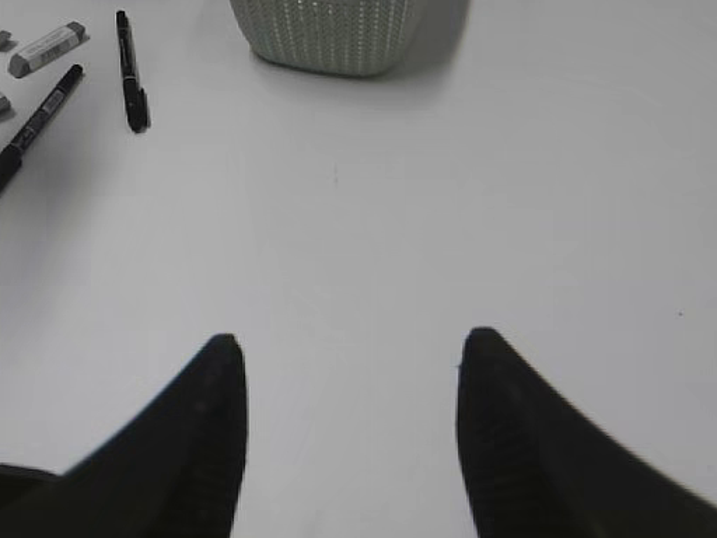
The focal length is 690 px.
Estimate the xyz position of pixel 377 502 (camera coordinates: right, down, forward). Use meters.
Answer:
(0.009, 0.109, 0.329)

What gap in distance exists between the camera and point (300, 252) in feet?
1.36

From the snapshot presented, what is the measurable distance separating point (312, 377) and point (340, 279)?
64 mm

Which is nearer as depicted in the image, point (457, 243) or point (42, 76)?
point (457, 243)

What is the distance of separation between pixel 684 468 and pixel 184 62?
42.6cm

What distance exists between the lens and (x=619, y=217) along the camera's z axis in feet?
1.41

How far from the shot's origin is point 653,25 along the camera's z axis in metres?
0.55

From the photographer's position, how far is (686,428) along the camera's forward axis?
0.35m

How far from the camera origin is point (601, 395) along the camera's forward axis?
361 millimetres

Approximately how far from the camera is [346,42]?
0.48m

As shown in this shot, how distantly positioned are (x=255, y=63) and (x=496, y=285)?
0.846 feet

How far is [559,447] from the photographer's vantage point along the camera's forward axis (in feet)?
0.27

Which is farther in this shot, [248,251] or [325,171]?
[325,171]

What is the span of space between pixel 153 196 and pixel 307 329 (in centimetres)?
14.2

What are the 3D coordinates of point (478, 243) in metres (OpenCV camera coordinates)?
(0.073, -0.016, 0.418)

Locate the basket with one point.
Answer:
(333, 4)

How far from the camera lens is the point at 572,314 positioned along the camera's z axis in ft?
1.27

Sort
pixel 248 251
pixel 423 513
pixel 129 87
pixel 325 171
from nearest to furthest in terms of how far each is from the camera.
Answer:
pixel 423 513
pixel 248 251
pixel 325 171
pixel 129 87
